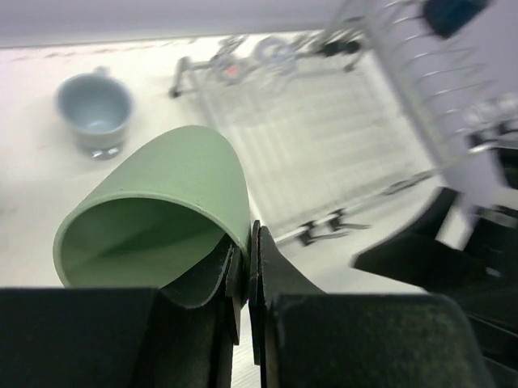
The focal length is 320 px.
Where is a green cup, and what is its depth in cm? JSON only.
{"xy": [163, 210], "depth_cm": 18.1}
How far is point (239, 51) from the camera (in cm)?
61.9
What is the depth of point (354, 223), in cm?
58.8
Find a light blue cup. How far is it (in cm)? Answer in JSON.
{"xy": [94, 101], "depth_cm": 41.4}
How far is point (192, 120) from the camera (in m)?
0.530
